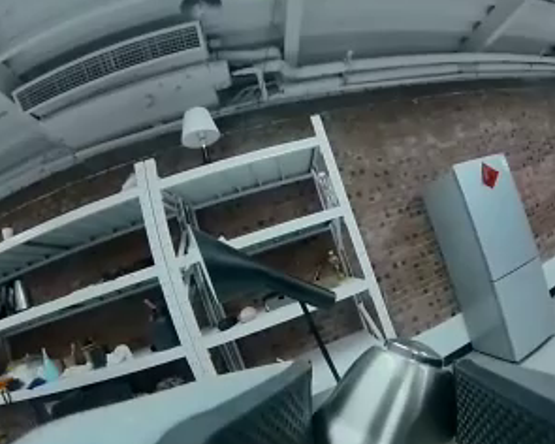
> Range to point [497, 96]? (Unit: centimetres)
Approximately 224.5 cm.
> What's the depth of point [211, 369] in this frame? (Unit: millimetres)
Approximately 1349 mm.
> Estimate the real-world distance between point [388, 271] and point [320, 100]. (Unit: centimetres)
Approximately 150.7 cm.
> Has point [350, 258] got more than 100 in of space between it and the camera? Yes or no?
No.
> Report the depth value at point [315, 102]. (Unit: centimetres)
Approximately 225.9 cm.
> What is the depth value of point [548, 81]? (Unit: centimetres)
Approximately 229.3 cm.
